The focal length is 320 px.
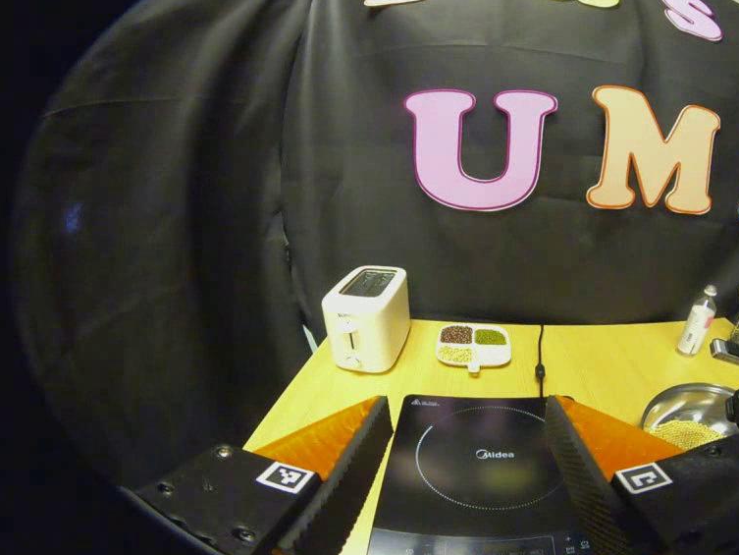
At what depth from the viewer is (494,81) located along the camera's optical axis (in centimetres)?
46.0

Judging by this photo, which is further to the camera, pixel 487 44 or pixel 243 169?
pixel 243 169

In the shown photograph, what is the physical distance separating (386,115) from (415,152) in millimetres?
116

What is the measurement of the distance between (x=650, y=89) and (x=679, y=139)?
0.138 m

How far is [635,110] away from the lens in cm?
34.9

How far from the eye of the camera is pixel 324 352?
63.5 cm

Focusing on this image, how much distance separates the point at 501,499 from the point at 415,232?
0.577 m

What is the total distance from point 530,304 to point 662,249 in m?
0.349

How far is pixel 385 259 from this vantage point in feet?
2.358

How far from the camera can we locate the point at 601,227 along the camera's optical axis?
1.631 feet

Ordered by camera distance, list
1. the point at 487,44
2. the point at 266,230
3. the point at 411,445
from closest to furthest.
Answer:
the point at 411,445, the point at 487,44, the point at 266,230

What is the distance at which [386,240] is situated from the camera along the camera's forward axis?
0.697 meters

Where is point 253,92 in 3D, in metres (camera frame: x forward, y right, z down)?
(0.560, -0.304, -0.445)

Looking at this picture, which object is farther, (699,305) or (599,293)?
(599,293)

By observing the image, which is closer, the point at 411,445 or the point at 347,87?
the point at 411,445

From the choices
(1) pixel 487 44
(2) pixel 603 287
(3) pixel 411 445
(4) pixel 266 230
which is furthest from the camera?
(4) pixel 266 230

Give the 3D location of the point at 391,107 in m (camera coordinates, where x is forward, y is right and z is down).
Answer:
(0.567, 0.019, -0.396)

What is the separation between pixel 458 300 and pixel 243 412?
63.7 cm

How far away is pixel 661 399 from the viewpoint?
28.2cm

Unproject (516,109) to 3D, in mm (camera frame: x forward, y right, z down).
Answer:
(465, 253, -365)

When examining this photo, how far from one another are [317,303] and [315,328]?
0.097 meters

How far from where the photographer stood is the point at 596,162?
44.6cm

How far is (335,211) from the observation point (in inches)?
27.85
